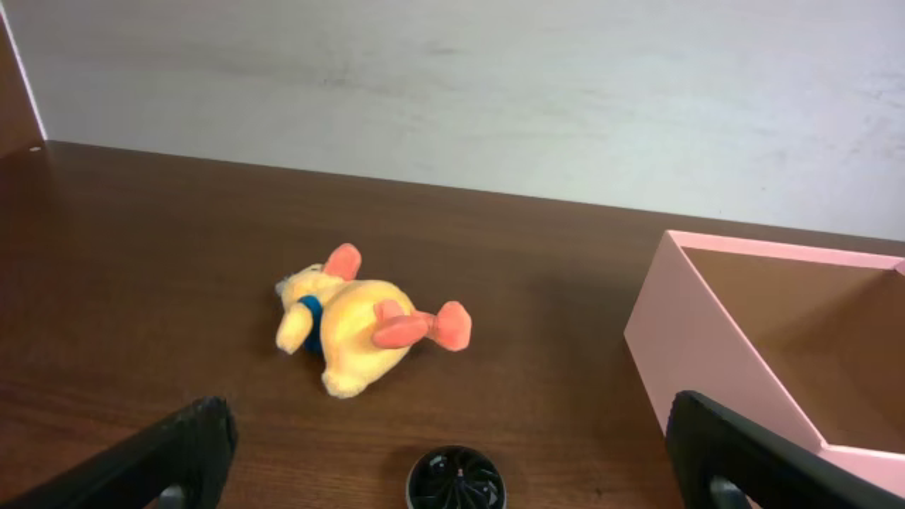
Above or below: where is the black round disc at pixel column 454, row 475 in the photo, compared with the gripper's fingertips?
below
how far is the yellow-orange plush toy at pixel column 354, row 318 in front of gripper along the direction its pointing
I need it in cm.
17.6 centimetres
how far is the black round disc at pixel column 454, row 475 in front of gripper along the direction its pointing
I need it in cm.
9.6 centimetres
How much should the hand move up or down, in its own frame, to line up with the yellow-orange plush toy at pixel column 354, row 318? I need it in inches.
down by 3.7 inches
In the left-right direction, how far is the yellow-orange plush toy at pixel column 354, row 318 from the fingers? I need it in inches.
left by 2.4 inches
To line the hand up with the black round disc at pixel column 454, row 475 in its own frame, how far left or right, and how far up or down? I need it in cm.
right by 0.3 centimetres, then down by 13.9 centimetres
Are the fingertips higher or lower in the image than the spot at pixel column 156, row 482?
higher
